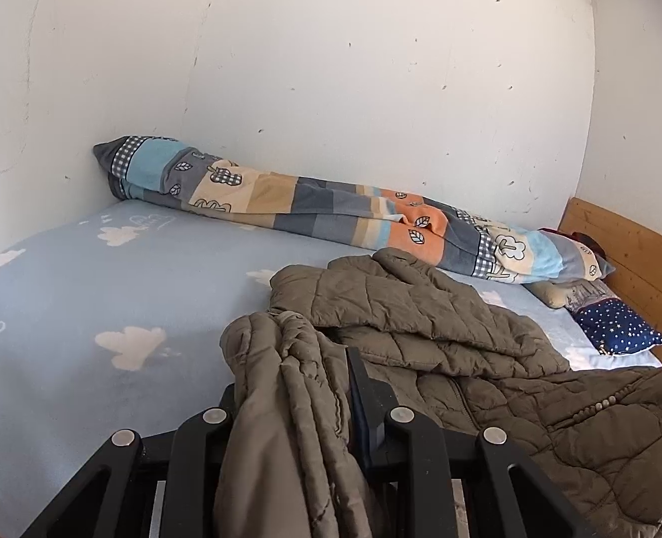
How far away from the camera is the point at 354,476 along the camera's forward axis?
6.4cm

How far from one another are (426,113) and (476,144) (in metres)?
0.266

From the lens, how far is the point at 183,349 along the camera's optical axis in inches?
13.44

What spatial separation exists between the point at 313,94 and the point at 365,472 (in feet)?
4.303

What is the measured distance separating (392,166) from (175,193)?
868mm

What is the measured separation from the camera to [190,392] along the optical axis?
285mm

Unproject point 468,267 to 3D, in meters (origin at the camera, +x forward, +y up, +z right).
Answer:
(0.875, 0.005, 0.419)

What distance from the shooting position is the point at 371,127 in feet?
3.865

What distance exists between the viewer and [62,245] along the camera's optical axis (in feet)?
1.545

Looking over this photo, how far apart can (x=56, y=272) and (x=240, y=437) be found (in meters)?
0.561

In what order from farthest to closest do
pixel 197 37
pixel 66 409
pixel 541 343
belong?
pixel 197 37 → pixel 541 343 → pixel 66 409

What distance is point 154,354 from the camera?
0.318m

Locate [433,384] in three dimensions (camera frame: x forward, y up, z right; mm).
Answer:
(344, -139, 127)

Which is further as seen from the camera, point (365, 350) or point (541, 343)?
point (541, 343)

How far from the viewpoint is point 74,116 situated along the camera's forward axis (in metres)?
0.525

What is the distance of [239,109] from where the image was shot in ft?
3.763

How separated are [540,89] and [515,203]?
610mm

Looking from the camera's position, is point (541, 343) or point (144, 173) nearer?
point (541, 343)

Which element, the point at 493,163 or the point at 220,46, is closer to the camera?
the point at 220,46

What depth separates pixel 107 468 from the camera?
0.158 ft

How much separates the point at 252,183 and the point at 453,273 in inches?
25.09

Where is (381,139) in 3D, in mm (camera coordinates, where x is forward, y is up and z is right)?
(1197, 538, 216)

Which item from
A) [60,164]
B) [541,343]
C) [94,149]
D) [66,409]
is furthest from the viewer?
[94,149]
